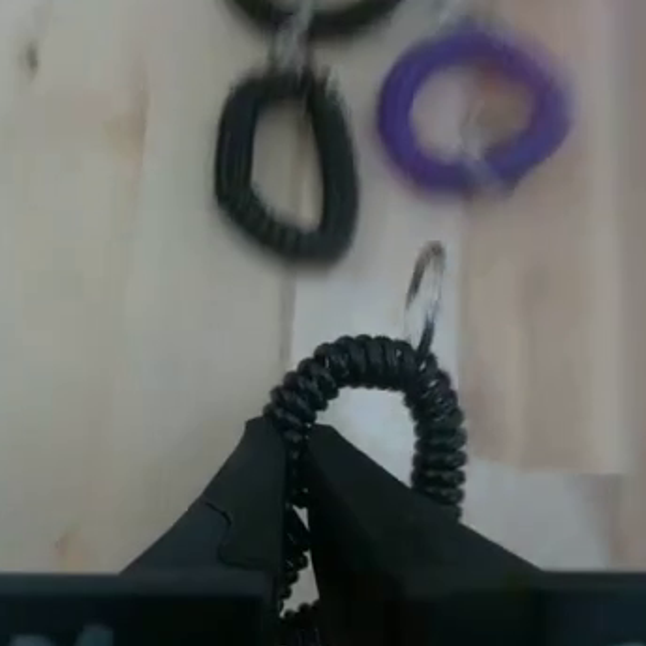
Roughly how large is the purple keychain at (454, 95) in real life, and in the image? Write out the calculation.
Real size ≈ 4.7 cm
Edges: (413, 46), (523, 176)
Apparent size = √((523 - 413)² + (176 - 46)²) = 170 px
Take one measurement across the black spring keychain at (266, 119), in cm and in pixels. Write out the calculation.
Real size ≈ 3.4 cm
Edges: (222, 114), (348, 131)
Apparent size = √((348 - 222)² + (131 - 114)²) = 127 px
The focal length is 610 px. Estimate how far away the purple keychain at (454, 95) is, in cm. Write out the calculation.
Depth = focal length · real size / apparent size = 610 · 4.7 / 170 = 16.9 cm
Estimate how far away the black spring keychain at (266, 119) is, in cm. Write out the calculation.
Depth = focal length · real size / apparent size = 610 · 3.4 / 127 = 16.3 cm
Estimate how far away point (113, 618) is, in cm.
3.6
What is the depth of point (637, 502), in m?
0.152
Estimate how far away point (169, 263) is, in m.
0.157
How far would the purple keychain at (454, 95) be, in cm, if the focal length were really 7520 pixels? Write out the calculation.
Depth = focal length · real size / apparent size = 7520 · 4.7 / 170 = 207.9 cm
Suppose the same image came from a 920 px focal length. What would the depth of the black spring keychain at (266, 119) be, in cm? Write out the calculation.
Depth = focal length · real size / apparent size = 920 · 3.4 / 127 = 24.6 cm
